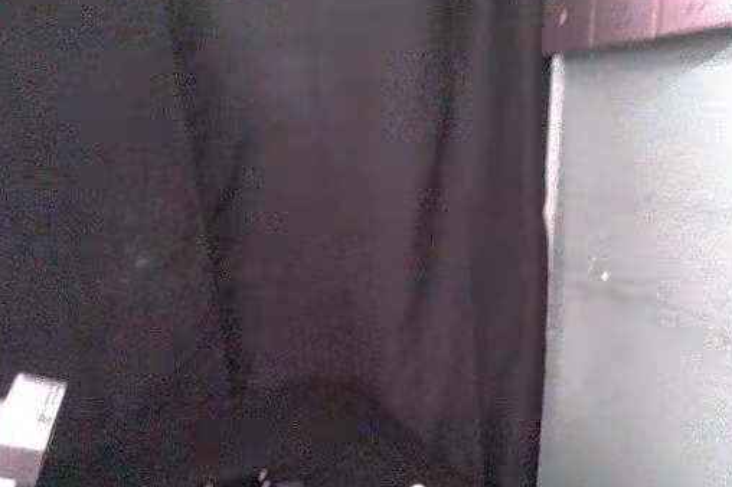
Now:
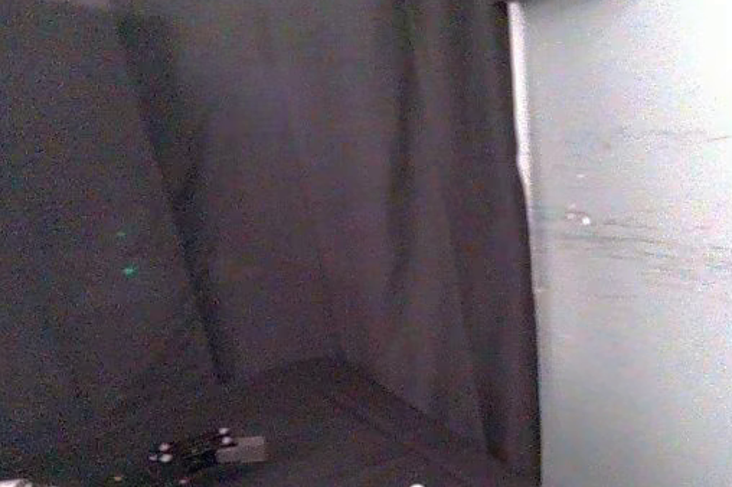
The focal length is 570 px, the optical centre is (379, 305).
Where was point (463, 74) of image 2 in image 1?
[502, 122]
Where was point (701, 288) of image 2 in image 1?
[714, 358]
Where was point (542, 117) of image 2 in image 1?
[574, 171]
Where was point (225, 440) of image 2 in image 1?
[264, 485]
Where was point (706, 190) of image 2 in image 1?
[729, 268]
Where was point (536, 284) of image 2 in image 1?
[550, 328]
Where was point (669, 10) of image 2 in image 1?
[712, 93]
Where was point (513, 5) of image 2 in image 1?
[557, 61]
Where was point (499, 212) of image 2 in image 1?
[522, 258]
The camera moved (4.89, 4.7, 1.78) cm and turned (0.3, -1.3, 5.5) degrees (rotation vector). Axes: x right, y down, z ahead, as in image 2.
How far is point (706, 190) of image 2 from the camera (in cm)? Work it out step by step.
Same point in image 1: (729, 268)
Lens distortion: small
With the camera's turn undone = (729, 268) rotated by (-0.3, 1.3, -5.5) degrees = (742, 236)
Disparity in y = 236 - 190 = 46 px
Pixels from centre = 236 - 305 = -69 px
Depth = (focal length * move down - pixels from centre * move ahead) / disparity = (570 * 4.7 - (-69) * 1.78) / 46 = (2679 - (-122.82)) / 46 = 2801.82 / 46 = 60.9 cm
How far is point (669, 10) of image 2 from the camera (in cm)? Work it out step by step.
Same point in image 1: (712, 93)
Lens distortion: small
With the camera's turn undone = (712, 93) rotated by (-0.3, 1.3, -5.5) degrees = (707, 62)
Disparity in y = 62 - 10 = 52 px
Pixels from centre = 62 - 305 = -243 px
Depth = (focal length * move down - pixels from centre * move ahead) / disparity = (570 * 4.7 - (-243) * 1.78) / 52 = (2679 - (-432.54)) / 52 = 3111.54 / 52 = 59.8 cm
